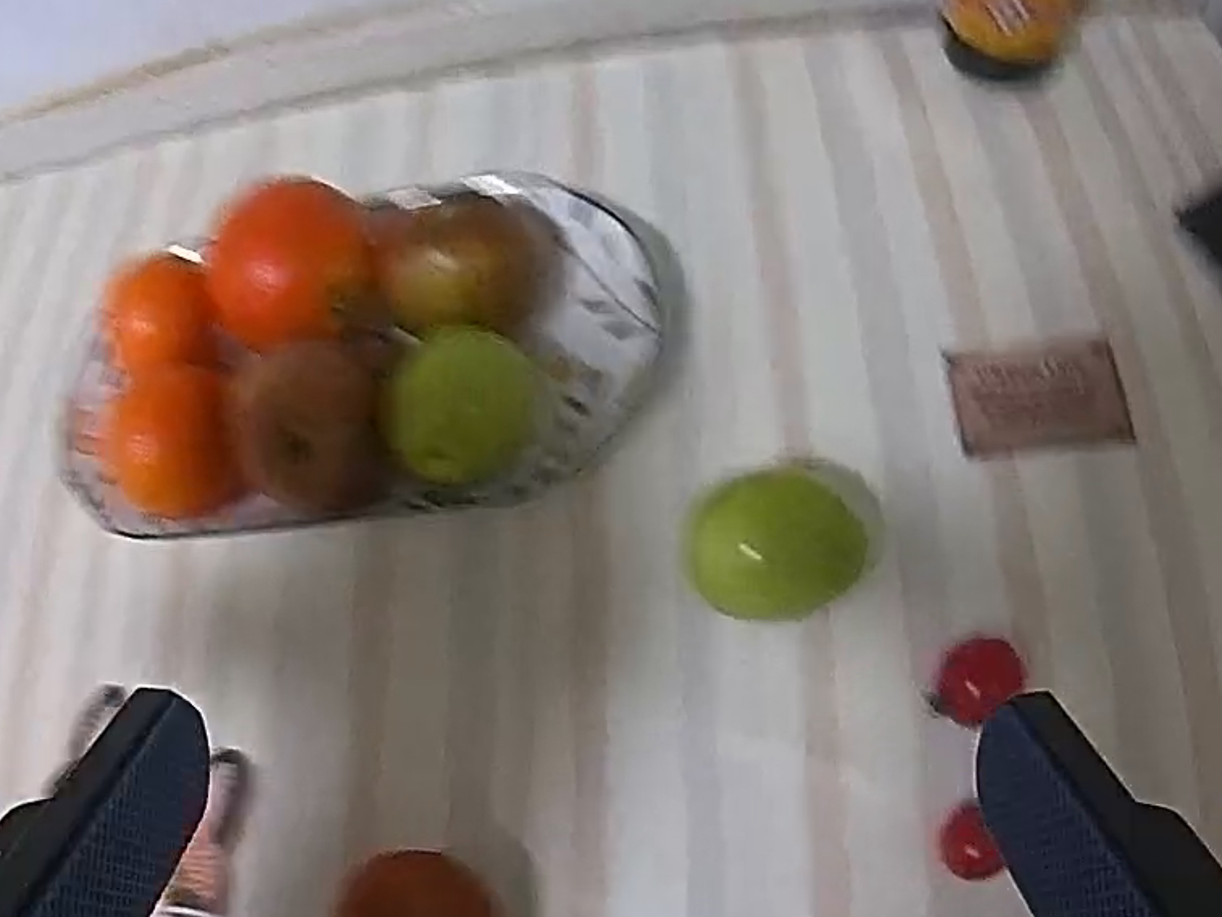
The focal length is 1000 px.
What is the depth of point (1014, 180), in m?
0.419
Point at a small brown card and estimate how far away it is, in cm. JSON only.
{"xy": [1048, 393], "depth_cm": 37.0}
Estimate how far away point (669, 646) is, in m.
0.353
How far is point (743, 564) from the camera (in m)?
0.320
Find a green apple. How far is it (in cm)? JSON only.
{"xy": [778, 546], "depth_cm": 31.7}
